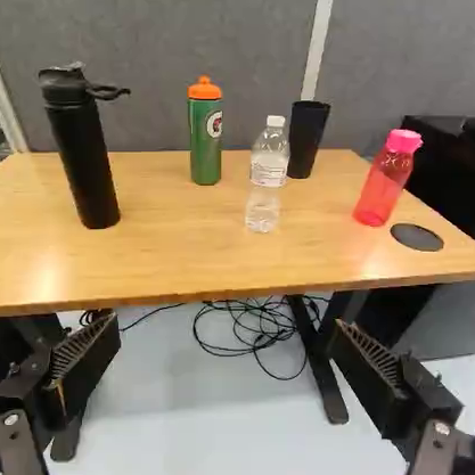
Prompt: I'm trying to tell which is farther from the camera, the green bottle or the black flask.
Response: green bottle

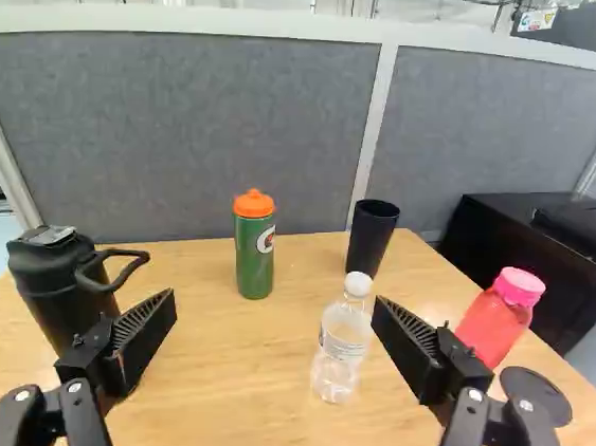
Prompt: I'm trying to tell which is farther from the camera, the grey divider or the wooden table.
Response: grey divider

